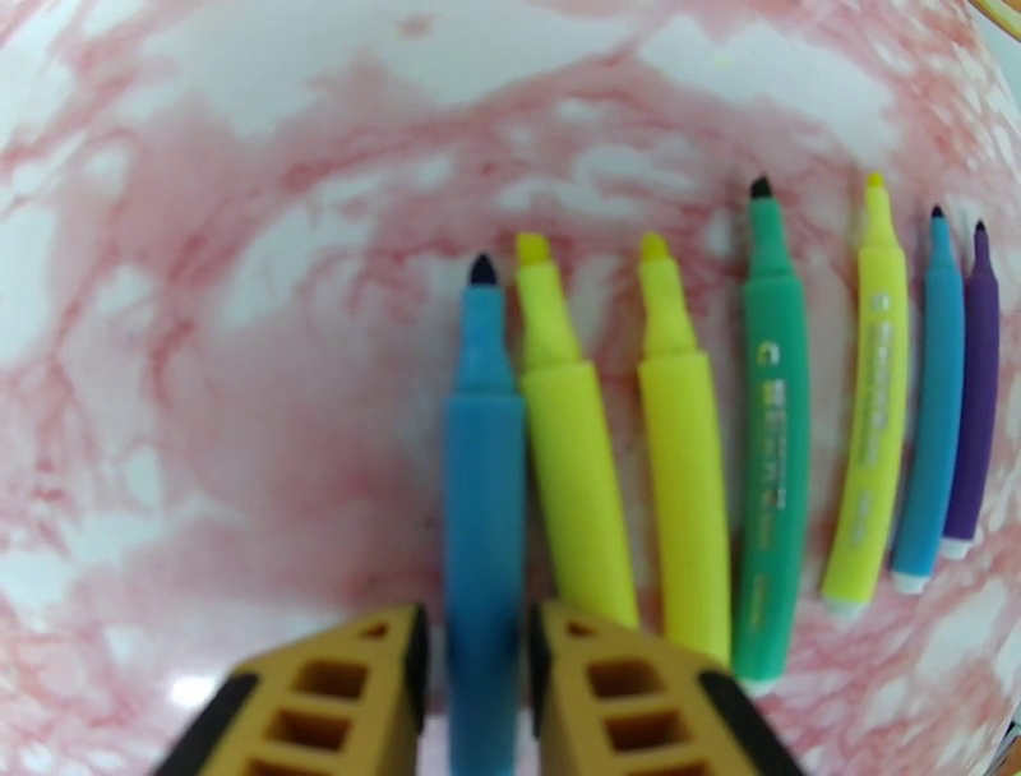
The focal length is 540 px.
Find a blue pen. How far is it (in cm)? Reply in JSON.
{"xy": [483, 421], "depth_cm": 9.2}
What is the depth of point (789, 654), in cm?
11.0
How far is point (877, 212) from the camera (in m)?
0.112
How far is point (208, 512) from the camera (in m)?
0.099
